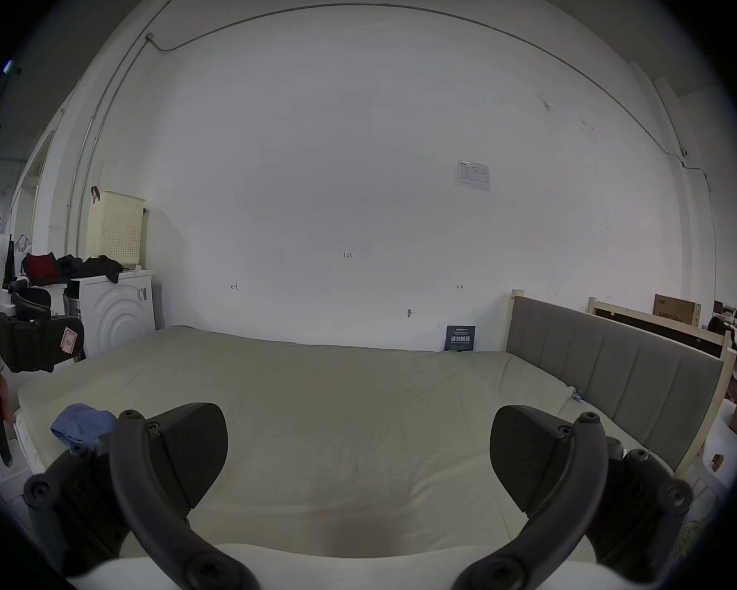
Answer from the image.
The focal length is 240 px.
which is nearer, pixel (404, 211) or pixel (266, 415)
Pixel (266, 415)
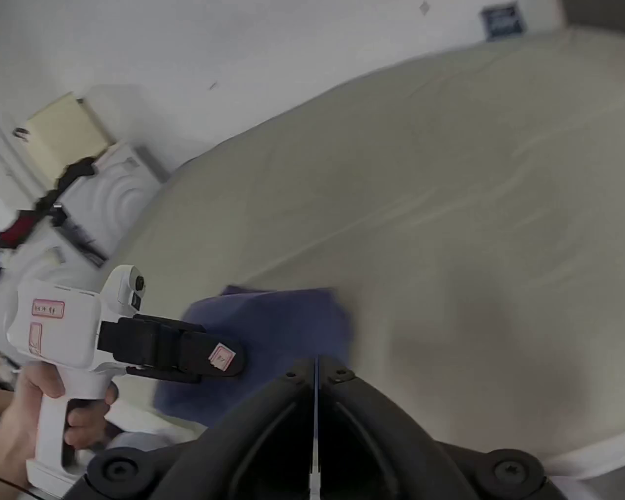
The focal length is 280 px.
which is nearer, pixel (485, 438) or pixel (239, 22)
Pixel (485, 438)
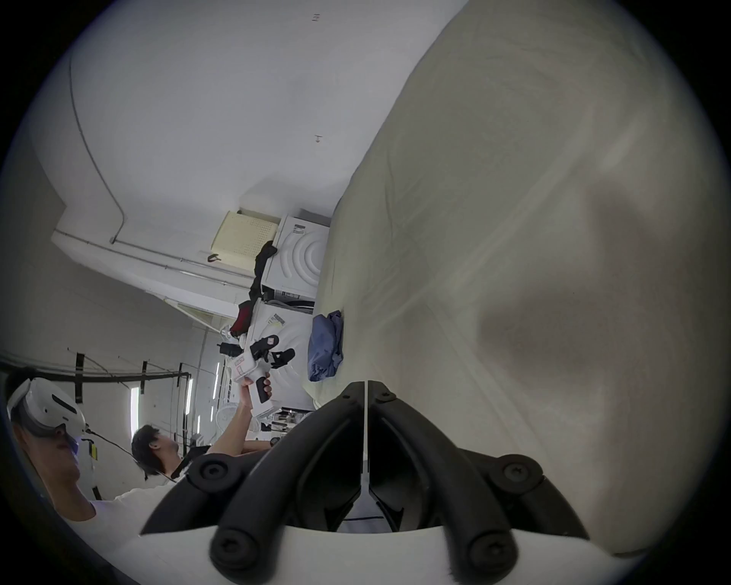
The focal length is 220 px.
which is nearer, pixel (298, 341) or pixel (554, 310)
Pixel (554, 310)
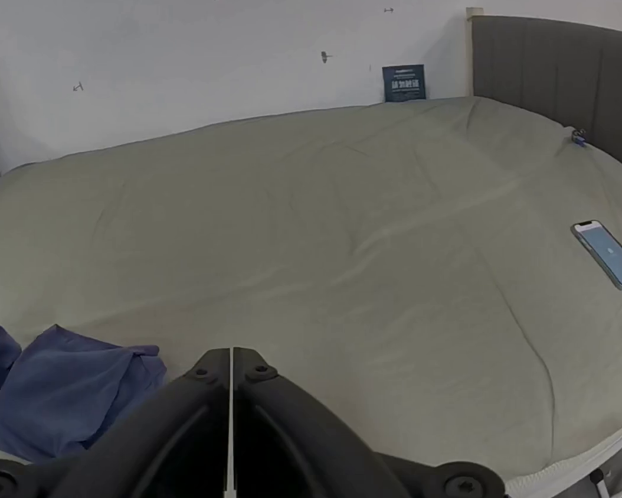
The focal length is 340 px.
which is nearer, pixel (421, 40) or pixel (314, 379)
Pixel (314, 379)
